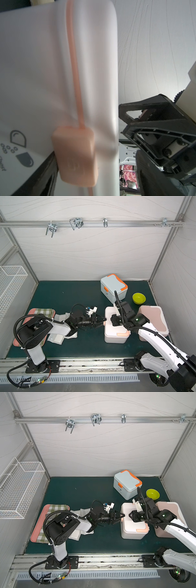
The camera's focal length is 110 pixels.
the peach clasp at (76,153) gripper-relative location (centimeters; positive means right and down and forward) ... (-1, -2, -1)
